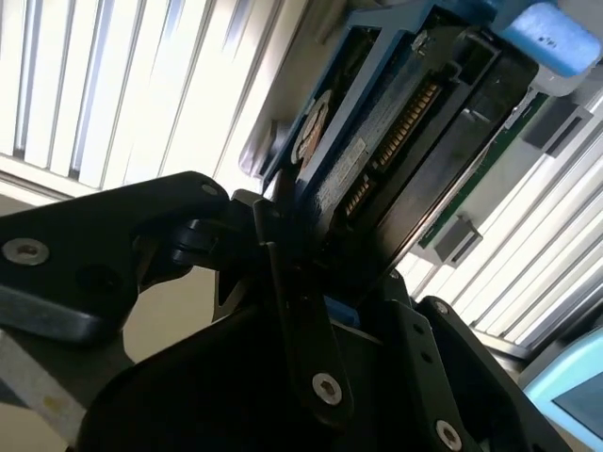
Input: Along the viewing direction, how far away is the spot at pixel [495, 165]? Roughly is fine.
Output: 29 cm.
Input: Which object, the spot at pixel [571, 175] or the spot at pixel [433, 313], has more distance to the camera?
Output: The spot at pixel [571, 175].
Input: what's the real distance the spot at pixel [314, 72] to the spot at pixel [495, 165]
Roughly is fine.
Output: 16 cm.
Input: Which is closer to the camera if you compare the spot at pixel [524, 217] and the spot at pixel [314, 72]?
Output: The spot at pixel [314, 72].
Input: Based on this photo, what's the distance between the spot at pixel [433, 313] and the spot at pixel [268, 114]? Roughly is fine.
Output: 20 cm.
Input: At what distance from the camera does the spot at pixel [268, 114] appear? Roughly is fine.
Output: 27 cm.
Input: is the spot at pixel [534, 113] further away than 10 cm from cam
Return a boolean.
Output: True
Input: How far is the spot at pixel [524, 217] located from the spot at pixel [534, 113]? Roughly is fine.
Output: 11 cm.
